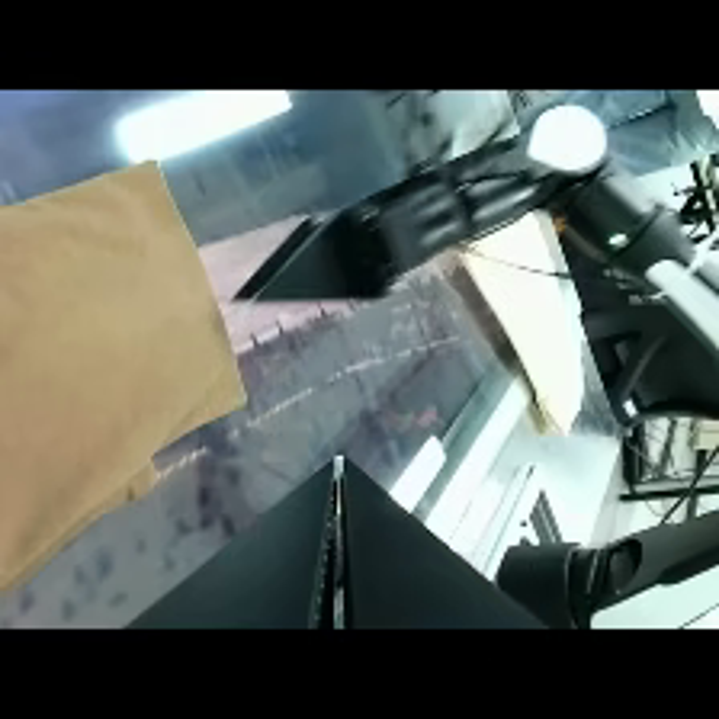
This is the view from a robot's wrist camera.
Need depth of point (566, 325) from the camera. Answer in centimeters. ~103.5 centimetres.
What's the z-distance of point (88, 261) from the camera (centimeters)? ~46.0 centimetres.
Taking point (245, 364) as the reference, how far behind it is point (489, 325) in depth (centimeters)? ~35.5 centimetres.
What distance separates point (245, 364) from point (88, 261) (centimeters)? ~14.2 centimetres.
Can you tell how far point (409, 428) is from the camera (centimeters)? ~73.0 centimetres.
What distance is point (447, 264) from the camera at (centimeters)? ~85.0 centimetres.
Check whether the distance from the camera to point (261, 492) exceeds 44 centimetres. Yes.
